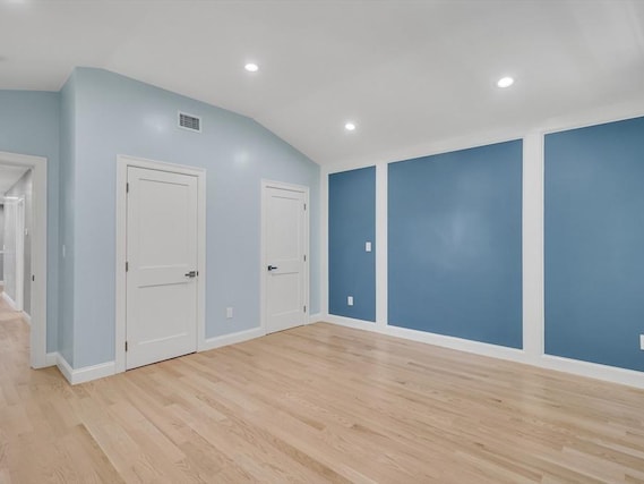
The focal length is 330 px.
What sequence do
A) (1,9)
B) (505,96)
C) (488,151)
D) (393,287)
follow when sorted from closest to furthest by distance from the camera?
(1,9)
(505,96)
(488,151)
(393,287)

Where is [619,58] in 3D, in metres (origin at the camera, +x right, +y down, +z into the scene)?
(2.43, -1.50, 2.83)

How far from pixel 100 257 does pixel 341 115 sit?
3.21 metres

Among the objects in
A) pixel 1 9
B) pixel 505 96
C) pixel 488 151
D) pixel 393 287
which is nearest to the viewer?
pixel 1 9

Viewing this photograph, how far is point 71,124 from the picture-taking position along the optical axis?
313cm

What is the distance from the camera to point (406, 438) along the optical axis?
7.47 ft

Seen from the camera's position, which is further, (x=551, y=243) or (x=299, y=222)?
(x=299, y=222)

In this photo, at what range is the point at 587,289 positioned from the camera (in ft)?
11.4

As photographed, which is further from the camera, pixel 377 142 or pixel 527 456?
pixel 377 142

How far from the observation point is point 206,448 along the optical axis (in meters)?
2.12

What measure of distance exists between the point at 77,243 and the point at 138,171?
3.05 ft

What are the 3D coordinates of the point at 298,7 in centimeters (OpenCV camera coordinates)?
(-18, -172, 243)

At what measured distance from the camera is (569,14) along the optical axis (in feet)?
8.12

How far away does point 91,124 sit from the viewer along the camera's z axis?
3.12 m

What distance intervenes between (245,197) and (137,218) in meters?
1.43

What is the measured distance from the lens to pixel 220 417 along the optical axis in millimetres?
2490

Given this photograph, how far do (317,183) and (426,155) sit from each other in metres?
1.90

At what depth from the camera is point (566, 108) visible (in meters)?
3.48

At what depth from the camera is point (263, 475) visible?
73.8 inches

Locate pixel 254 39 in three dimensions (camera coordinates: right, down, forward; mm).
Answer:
(-584, -1727, 2805)

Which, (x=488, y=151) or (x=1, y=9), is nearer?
(x=1, y=9)

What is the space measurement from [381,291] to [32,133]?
183 inches

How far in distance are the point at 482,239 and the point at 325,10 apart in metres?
3.05
